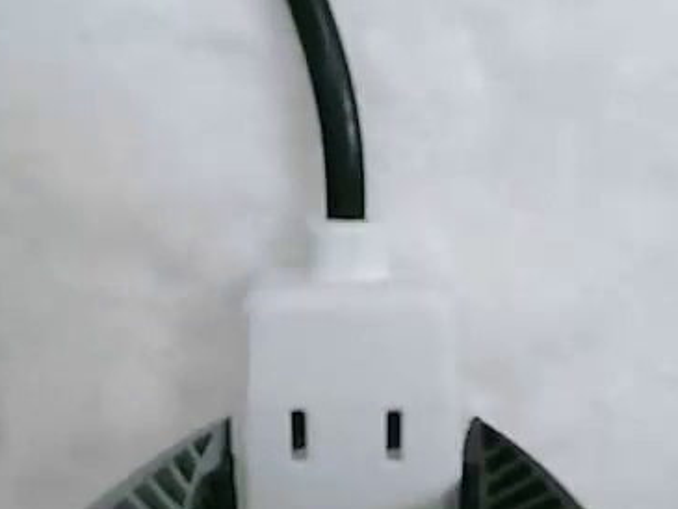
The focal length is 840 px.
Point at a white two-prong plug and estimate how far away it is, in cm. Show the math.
Pixel: (350, 463)
Edges: (245, 429), (460, 436)
Apparent size = √((460 − 245)² + (436 − 429)²) = 215 px
Physical size ≈ 2.8 cm
Distance from the camera = focal length × physical size / apparent size = 840 × 2.8 / 215 = 10.9 cm
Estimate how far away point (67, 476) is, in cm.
13.3
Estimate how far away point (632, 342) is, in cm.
12.1
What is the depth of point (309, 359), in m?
0.109
